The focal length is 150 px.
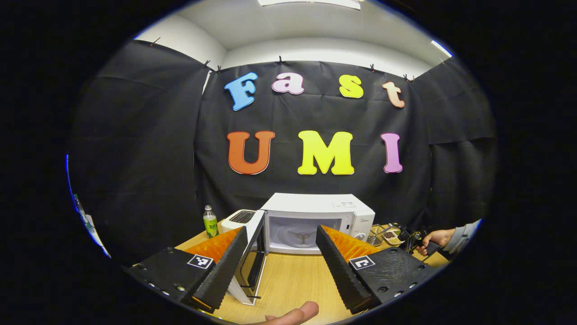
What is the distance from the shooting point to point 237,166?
84.8 cm

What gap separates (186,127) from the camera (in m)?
0.774

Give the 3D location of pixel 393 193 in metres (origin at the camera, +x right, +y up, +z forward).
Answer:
(0.700, -0.220, 0.738)

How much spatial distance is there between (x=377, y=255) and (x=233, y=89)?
45.13 inches

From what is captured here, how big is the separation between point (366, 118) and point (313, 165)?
49.9 centimetres

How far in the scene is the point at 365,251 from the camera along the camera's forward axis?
0.077 m

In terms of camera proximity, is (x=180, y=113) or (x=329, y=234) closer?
(x=329, y=234)

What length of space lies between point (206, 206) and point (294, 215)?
37.6 centimetres

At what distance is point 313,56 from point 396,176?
122.9cm

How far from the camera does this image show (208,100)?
2.841 feet

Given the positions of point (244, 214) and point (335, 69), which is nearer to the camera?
point (244, 214)

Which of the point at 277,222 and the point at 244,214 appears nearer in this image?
the point at 277,222

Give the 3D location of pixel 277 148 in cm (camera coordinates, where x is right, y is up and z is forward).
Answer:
(-5.0, 10.2, 82.9)

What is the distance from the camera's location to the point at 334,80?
817 mm

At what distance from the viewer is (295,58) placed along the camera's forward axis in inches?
34.74

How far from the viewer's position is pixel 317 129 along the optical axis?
81.6cm

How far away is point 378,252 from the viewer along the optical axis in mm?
66

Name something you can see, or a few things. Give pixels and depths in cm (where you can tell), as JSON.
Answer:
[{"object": "white toaster", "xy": [239, 217], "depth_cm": 52.8}, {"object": "white microwave", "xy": [316, 212], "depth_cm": 43.9}, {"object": "turntable", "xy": [299, 235]}, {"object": "green bottle", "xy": [210, 221], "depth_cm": 49.8}]
